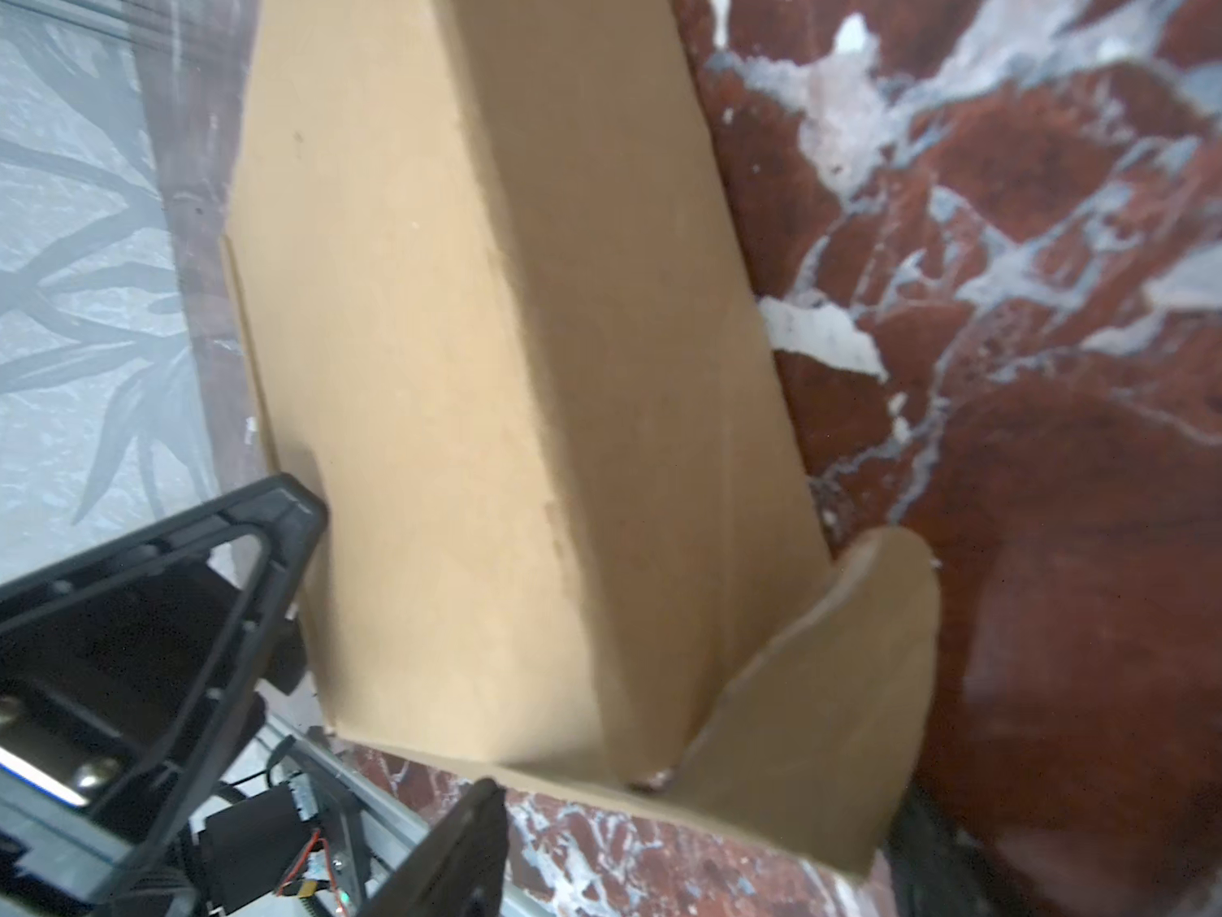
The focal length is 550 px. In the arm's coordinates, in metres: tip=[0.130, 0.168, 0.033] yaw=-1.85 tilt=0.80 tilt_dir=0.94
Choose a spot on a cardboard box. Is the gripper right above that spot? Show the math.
Cardboard box: pixel (586, 621)
Where the gripper would land: (782, 732)
Gap right in the picture: about 0.004 m
Gap up in the picture: about 0.041 m
Picture right, in the arm's axes = (cos(yaw), sin(yaw)) = (cos(-1.85), sin(-1.85)) = (-0.276, -0.961)
Picture up, in the arm's axes = (-sin(yaw), cos(yaw)) = (0.961, -0.276)
Move = gap right * picture right + gap up * picture up = 0.004 * (-0.276, -0.961) + 0.041 * (0.961, -0.276) = (0.038, -0.015) m
Goal = tip + move = (0.130, 0.168) + (0.038, -0.015) = (0.168, 0.153) m
Length of the move = sqrt(0.038^2 + (-0.015)^2) = 0.041 m
Lined up (within 0.02 m)? 0.041 >= 0.02, so no
